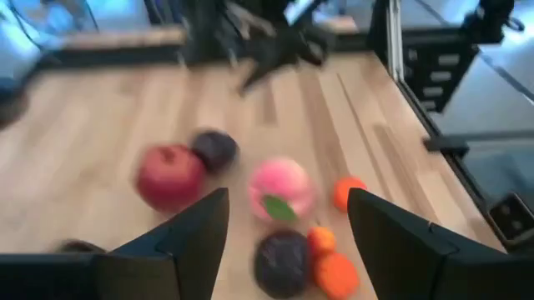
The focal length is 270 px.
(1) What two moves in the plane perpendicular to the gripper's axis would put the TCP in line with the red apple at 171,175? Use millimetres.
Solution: The alignment correction needed for the red apple at 171,175 in the end effector's frame is 116 millimetres left and 67 millimetres down.
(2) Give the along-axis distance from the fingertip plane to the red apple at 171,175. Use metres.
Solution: The red apple at 171,175 is 0.168 metres ahead.
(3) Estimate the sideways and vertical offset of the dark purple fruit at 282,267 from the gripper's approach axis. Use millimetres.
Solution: It's 2 millimetres right and 125 millimetres down in the gripper's frame.
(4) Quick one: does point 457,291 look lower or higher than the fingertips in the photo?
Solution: Point 457,291 is lower in the photo.
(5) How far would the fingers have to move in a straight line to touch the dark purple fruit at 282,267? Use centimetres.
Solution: About 15.8 centimetres.
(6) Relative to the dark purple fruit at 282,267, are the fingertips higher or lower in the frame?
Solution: The fingertips are higher in the frame.
